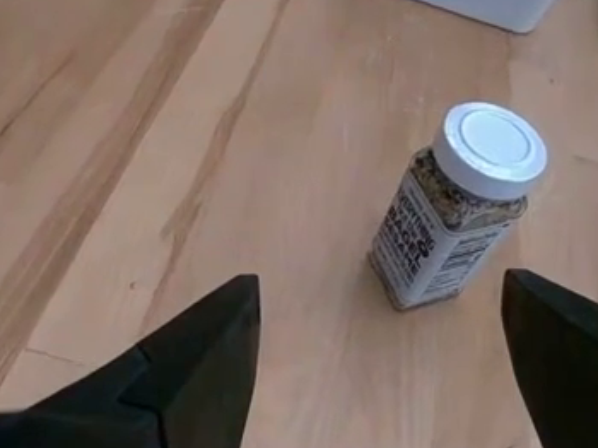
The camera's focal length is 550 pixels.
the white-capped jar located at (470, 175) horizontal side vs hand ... Right.
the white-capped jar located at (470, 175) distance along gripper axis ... 11.0 cm.
